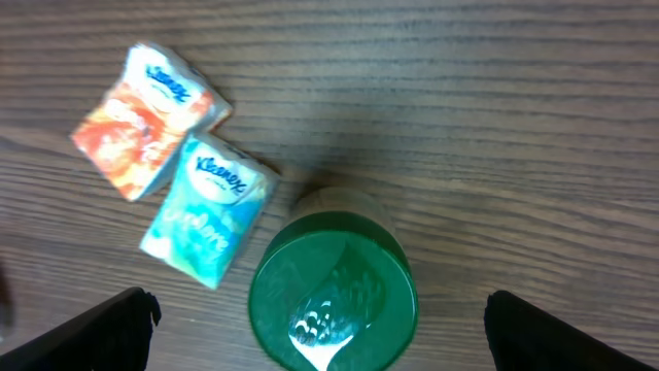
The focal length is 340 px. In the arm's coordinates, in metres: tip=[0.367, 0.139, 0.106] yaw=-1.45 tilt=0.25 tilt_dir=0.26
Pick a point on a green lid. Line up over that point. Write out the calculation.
Green lid: at (335, 305)
Spot straight below the gripper: (329, 266)
Gap right in the picture ≈ 0.002 m
Gap up in the picture ≈ -0.015 m
Picture right, in the arm's axes = (cos(yaw), sin(yaw)) = (cos(-1.45), sin(-1.45)) = (0.121, -0.993)
Picture up, in the arm's axes = (-sin(yaw), cos(yaw)) = (0.993, 0.121)
Move = gap right * picture right + gap up * picture up = 0.002 * (0.121, -0.993) + (-0.015) * (0.993, 0.121) = (-0.015, -0.004) m
Target = tip + move = (0.367, 0.139) + (-0.015, -0.004) = (0.352, 0.135) m
Length of the move = sqrt((-0.015)^2 + (-0.004)^2) = 0.016 m
Lined up before moving (within 0.02 m)? 0.016 < 0.02, so yes
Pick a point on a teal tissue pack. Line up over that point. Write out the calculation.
Teal tissue pack: at (222, 186)
Spot straight below the gripper: (329, 266)
Gap right in the picture ≈ -0.058 m
Gap up in the picture ≈ 0.018 m
Picture right, in the arm's axes = (cos(yaw), sin(yaw)) = (cos(-1.45), sin(-1.45)) = (0.121, -0.993)
Picture up, in the arm's axes = (-sin(yaw), cos(yaw)) = (0.993, 0.121)
Move = gap right * picture right + gap up * picture up = -0.058 * (0.121, -0.993) + 0.018 * (0.993, 0.121) = (0.011, 0.060) m
Target = tip + move = (0.367, 0.139) + (0.011, 0.060) = (0.378, 0.199) m
Length of the move = sqrt(0.011^2 + 0.060^2) = 0.061 m
Lined up before moving (within 0.02 m)? 0.061 >= 0.02, so no
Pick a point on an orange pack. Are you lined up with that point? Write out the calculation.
Orange pack: at (161, 104)
Spot straight below the gripper: (329, 266)
Gap right in the picture ≈ -0.088 m
Gap up in the picture ≈ 0.060 m
Picture right, in the arm's axes = (cos(yaw), sin(yaw)) = (cos(-1.45), sin(-1.45)) = (0.121, -0.993)
Picture up, in the arm's axes = (-sin(yaw), cos(yaw)) = (0.993, 0.121)
Move = gap right * picture right + gap up * picture up = -0.088 * (0.121, -0.993) + 0.060 * (0.993, 0.121) = (0.049, 0.095) m
Target = tip + move = (0.367, 0.139) + (0.049, 0.095) = (0.416, 0.234) m
Length of the move = sqrt(0.049^2 + 0.095^2) = 0.107 m
Lined up (within 0.02 m)? 0.107 >= 0.02, so no
